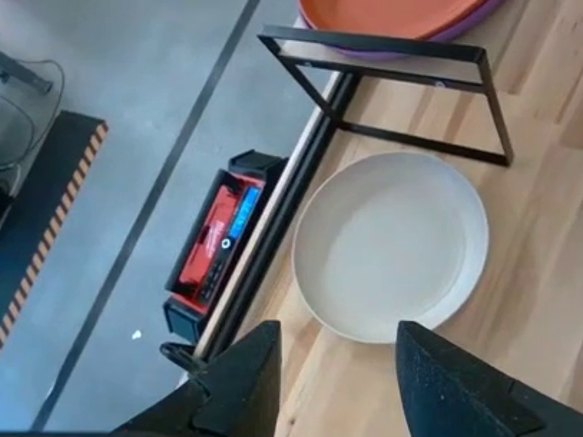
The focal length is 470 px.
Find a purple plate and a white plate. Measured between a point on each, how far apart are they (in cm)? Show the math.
Purple plate: pixel (460, 27), depth ~ 35.8 cm
White plate: pixel (390, 241), depth ~ 48.6 cm
Difference across the image ~ 16.4 cm
Depth difference = 48.6 - 35.8 = 12.8 cm
Distance = sqrt(difference across the image**2 + depth difference**2) = sqrt(16.4**2 + 12.8**2) = 20.8 cm
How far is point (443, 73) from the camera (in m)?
0.349
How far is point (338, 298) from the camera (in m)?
0.492
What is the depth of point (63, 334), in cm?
206.7
